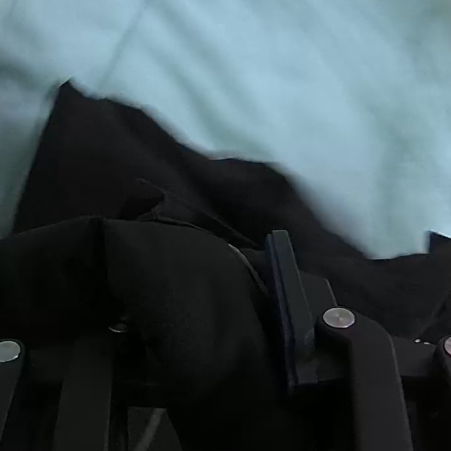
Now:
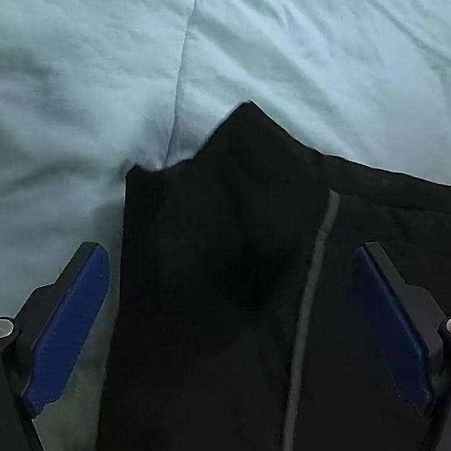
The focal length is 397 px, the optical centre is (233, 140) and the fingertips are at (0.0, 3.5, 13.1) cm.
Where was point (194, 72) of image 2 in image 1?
[137, 39]
